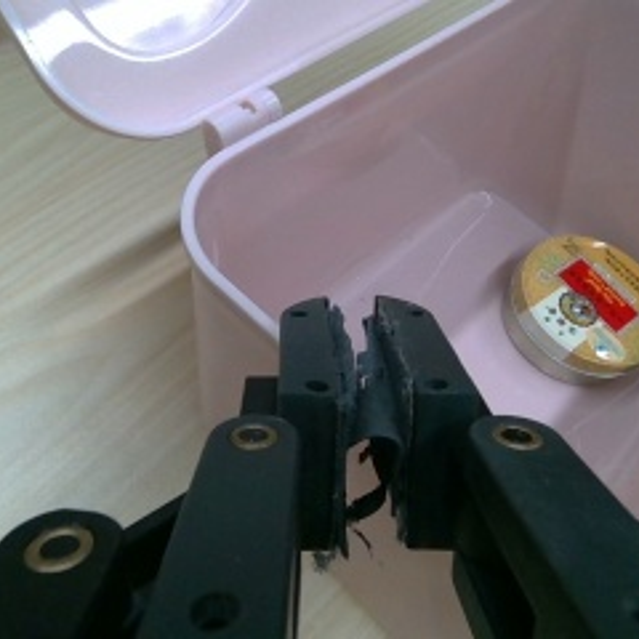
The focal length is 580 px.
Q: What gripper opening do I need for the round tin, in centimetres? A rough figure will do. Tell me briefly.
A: 7 centimeters or so.
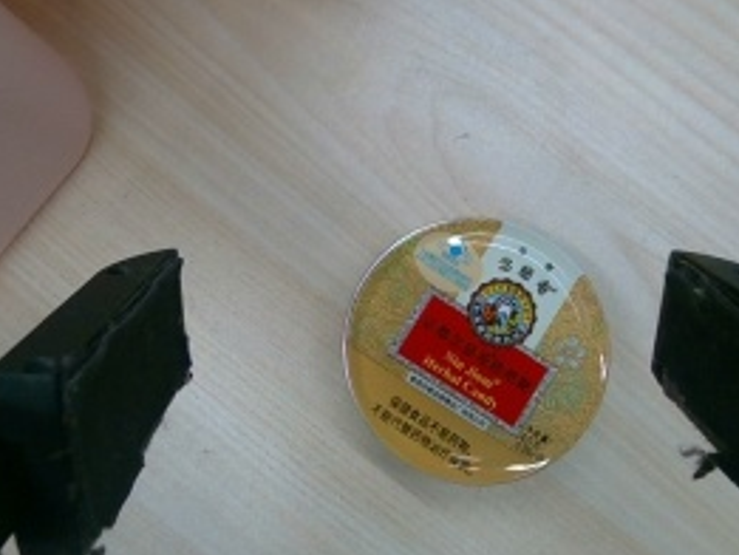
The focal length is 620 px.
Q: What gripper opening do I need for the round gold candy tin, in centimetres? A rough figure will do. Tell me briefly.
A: 7 centimeters or so.
